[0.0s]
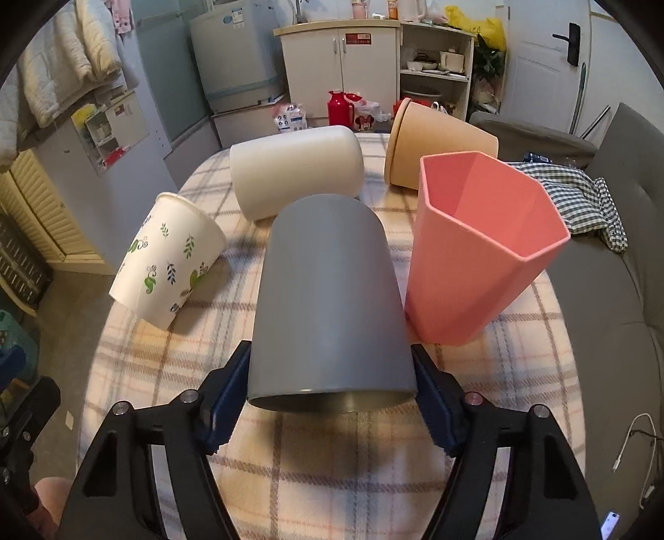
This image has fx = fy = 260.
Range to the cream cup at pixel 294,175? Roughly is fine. 0.18 metres
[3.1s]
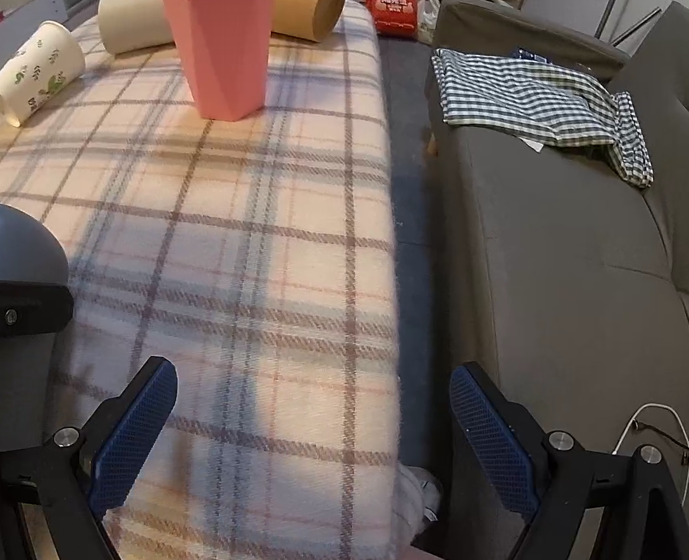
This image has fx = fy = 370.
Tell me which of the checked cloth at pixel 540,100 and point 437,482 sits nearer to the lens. Point 437,482
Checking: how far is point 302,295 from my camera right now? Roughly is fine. 0.17 metres
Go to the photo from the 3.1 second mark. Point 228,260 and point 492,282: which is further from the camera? Point 492,282
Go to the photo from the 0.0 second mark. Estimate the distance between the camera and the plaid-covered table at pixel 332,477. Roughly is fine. 0.10 metres
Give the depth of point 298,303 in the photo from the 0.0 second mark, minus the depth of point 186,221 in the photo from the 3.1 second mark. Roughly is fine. -0.09 metres
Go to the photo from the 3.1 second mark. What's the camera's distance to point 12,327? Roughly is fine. 0.08 metres
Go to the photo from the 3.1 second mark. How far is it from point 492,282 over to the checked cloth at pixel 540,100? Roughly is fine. 0.46 metres
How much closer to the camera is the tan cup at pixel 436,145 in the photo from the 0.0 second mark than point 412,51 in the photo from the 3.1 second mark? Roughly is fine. 1.18 metres
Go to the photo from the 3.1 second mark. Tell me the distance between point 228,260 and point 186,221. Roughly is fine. 0.04 metres
